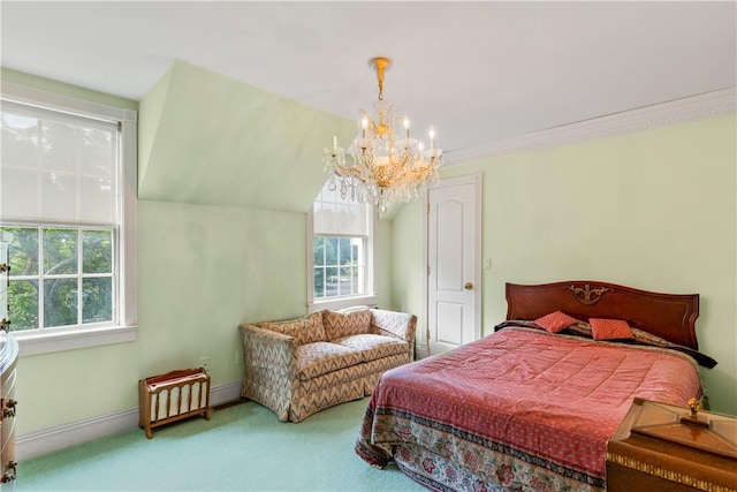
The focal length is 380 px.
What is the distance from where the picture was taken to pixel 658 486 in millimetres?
1018

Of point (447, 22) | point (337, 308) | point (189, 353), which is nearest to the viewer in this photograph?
point (447, 22)

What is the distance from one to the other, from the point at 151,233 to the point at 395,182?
2072 mm

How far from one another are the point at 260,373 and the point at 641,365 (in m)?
2.91

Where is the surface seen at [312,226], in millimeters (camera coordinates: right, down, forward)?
(-623, -218, 4242)

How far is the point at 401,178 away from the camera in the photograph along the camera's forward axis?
94.2 inches

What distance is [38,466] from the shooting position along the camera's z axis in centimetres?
240

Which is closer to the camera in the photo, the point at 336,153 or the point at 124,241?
the point at 336,153

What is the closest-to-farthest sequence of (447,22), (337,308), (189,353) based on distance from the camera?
(447,22) < (189,353) < (337,308)

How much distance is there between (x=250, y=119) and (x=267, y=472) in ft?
8.27

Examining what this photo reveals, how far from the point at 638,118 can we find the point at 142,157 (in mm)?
4071

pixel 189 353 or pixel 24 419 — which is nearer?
pixel 24 419

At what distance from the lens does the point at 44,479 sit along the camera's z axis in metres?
2.26

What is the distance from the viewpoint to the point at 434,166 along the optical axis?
244 cm

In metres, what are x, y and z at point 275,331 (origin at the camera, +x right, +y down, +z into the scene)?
(-0.86, 0.79, 3.53)

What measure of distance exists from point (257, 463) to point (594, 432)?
197 centimetres

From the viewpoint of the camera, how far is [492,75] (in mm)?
2566

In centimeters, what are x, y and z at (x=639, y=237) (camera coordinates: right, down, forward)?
(234, -7, 328)

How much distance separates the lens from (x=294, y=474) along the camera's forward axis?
7.68 ft

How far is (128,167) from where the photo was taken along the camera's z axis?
2.94 m

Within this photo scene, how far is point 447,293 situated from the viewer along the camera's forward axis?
453cm

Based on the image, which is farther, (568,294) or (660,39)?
(568,294)

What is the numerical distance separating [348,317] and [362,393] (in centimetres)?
87
